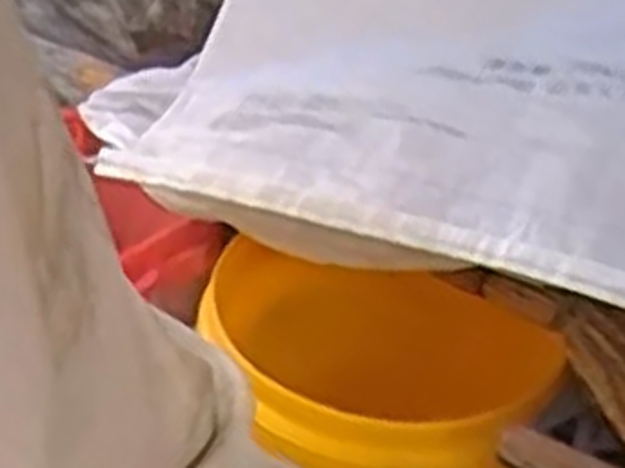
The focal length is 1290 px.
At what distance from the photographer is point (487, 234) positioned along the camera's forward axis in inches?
28.42

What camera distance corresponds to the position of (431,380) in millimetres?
1012

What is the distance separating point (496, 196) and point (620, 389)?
0.138 m

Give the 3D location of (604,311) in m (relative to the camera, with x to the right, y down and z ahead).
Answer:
(0.183, 0.048, 0.807)

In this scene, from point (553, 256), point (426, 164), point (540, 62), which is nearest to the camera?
point (553, 256)

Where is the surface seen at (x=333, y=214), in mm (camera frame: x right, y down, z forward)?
(12, -11, 766)

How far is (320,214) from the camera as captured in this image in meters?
0.773

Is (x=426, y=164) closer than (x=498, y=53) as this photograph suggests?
Yes

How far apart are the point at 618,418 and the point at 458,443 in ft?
0.320

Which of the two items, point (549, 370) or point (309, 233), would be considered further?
point (549, 370)

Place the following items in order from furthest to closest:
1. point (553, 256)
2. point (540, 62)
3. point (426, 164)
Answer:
point (540, 62) > point (426, 164) > point (553, 256)

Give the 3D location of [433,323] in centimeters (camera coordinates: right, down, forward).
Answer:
(9.3, 6.9, 99.5)

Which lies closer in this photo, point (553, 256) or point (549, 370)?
point (553, 256)

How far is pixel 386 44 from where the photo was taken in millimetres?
930

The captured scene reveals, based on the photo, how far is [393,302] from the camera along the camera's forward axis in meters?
1.006

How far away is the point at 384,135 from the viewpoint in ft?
2.632

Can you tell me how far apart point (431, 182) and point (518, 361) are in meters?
0.246

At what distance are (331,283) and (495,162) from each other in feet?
0.951

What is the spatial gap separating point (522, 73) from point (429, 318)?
22.2 centimetres

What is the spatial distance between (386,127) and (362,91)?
73 mm

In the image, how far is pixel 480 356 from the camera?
0.976 metres

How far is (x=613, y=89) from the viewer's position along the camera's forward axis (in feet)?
2.694

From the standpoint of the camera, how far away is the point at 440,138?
2.602 feet
